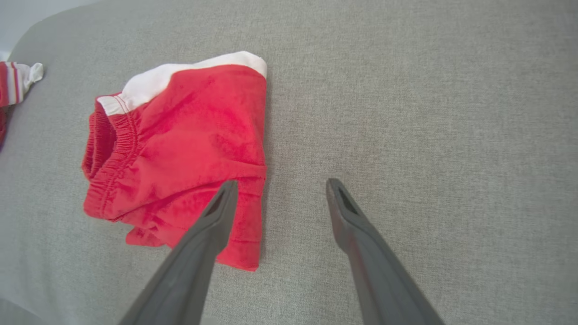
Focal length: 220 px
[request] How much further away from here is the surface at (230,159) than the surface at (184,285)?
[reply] Approx. 9.5 cm.
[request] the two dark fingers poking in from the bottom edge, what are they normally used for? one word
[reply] gripping
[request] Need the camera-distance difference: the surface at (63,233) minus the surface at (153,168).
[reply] Approx. 8.0 cm.
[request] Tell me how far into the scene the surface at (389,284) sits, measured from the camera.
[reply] Approx. 6.1 cm.
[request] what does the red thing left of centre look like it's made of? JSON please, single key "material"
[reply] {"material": "fabric"}
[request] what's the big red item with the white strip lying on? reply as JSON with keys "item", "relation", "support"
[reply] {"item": "red item with white strip", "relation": "on", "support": "plain grey surface"}
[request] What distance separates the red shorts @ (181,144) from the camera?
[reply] Approx. 16.3 cm.
